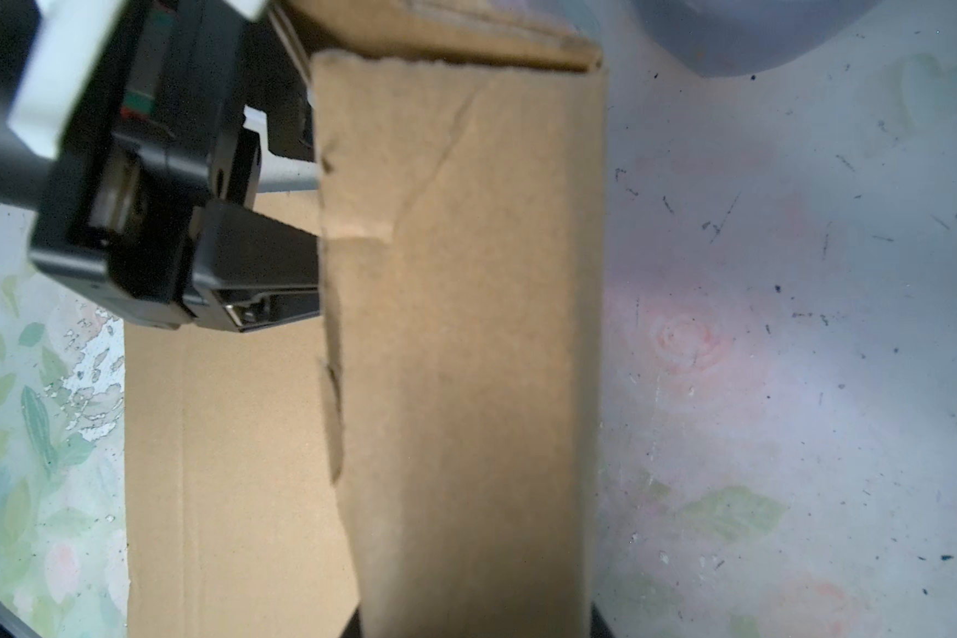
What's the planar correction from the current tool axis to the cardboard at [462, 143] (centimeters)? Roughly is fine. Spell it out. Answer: Left: zero centimetres and up: nine centimetres.
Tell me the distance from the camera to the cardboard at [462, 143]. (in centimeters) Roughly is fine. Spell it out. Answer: Five centimetres.
